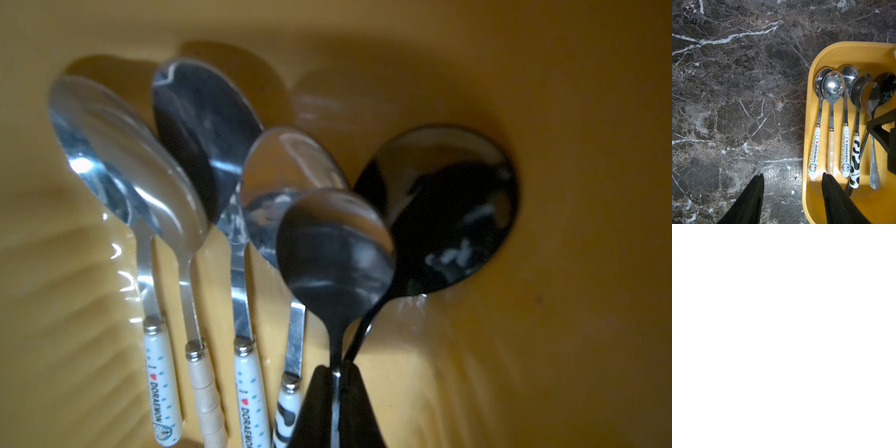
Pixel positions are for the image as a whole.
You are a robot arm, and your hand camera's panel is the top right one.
Projected onto the approach axis, the distance from the fingertips to the plain steel spoon at x=873, y=164 comes to 3.8 inches.
The side offset from the fingertips to the plain steel spoon at x=873, y=164 works out to 5.9 inches right.
